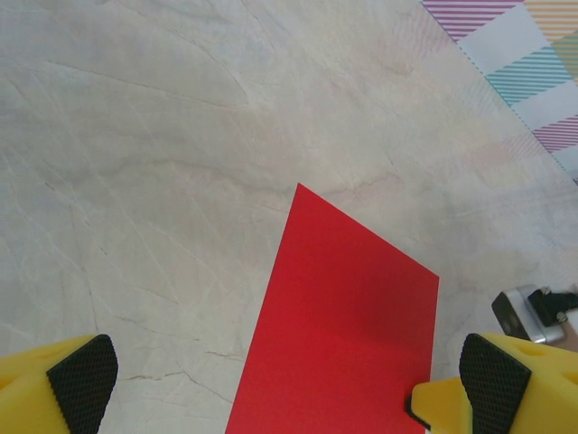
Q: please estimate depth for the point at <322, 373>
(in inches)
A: about 10 in
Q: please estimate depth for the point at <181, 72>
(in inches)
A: about 9 in
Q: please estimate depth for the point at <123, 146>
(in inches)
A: about 8 in
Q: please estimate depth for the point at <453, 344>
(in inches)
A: about 14 in
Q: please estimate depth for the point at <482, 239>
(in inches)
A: about 17 in
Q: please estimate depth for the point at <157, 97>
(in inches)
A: about 8 in
